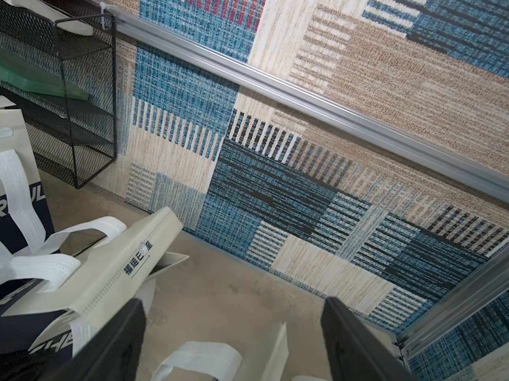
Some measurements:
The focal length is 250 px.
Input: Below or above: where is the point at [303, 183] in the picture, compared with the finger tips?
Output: above
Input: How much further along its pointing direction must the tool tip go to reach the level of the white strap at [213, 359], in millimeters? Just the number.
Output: 58
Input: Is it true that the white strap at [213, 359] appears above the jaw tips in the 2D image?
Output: no
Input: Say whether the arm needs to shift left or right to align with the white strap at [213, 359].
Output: left
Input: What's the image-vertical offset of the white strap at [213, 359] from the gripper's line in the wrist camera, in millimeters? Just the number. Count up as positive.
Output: -132
